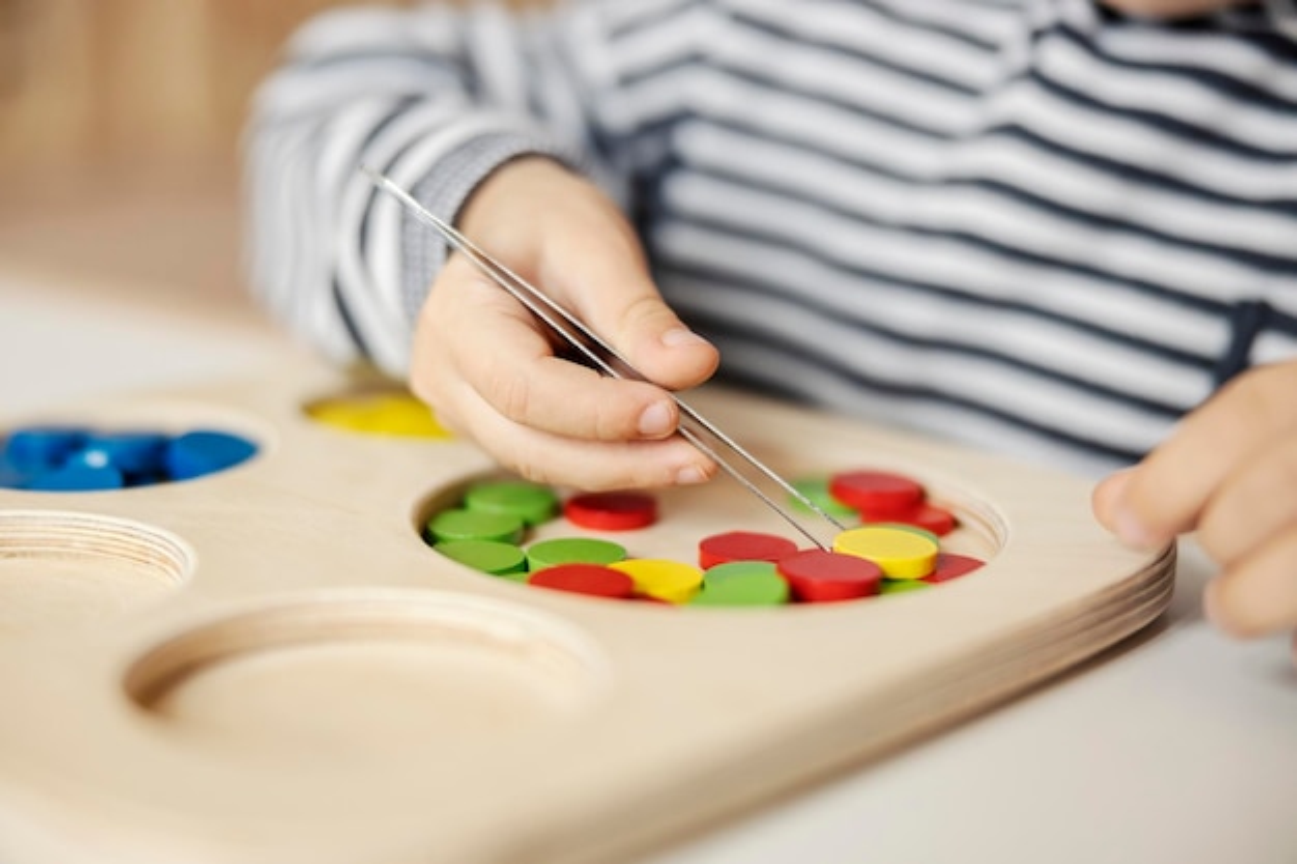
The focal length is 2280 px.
- line length the blue disc at pixel (125, 450) to the red disc at pixel (829, 577): 8 inches.
- larger item between the blue disc at pixel (125, 450) and the metal tweezers: The metal tweezers.
- the circular hole in board at pixel (717, 519) max extent: 6 inches.
- estimated depth of the circular hole in board at pixel (717, 519): 22 inches.
